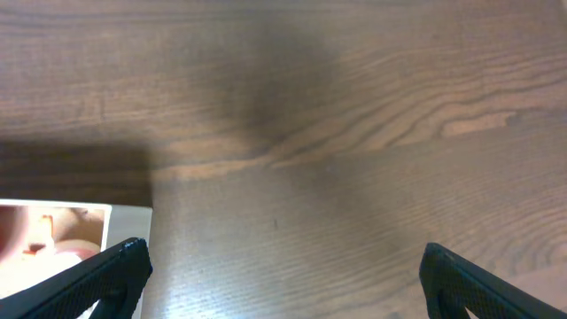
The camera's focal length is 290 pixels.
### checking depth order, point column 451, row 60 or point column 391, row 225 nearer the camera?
The nearer one is point column 391, row 225.

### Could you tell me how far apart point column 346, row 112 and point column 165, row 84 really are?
It's about 21.5cm.

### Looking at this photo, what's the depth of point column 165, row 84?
It's 32.3cm away.

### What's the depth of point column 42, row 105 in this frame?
I'd estimate 29.9cm.

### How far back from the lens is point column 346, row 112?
It's roughly 35.1cm from the lens.

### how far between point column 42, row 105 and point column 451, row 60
I'd say 49.9cm.

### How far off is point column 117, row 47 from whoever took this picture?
Point column 117, row 47 sits about 32.3cm away.

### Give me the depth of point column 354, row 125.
It's 34.9cm away.

